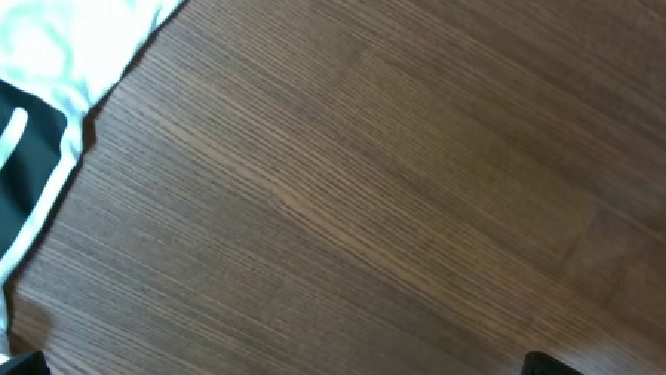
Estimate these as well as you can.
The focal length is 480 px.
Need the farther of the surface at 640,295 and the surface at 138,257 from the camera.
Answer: the surface at 640,295
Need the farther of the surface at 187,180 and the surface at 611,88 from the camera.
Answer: the surface at 611,88
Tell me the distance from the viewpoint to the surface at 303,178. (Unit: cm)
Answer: approximately 25.4 centimeters
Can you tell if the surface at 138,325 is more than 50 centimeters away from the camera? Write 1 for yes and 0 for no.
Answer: 0
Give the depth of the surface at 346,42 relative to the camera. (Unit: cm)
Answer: approximately 26.0 centimeters
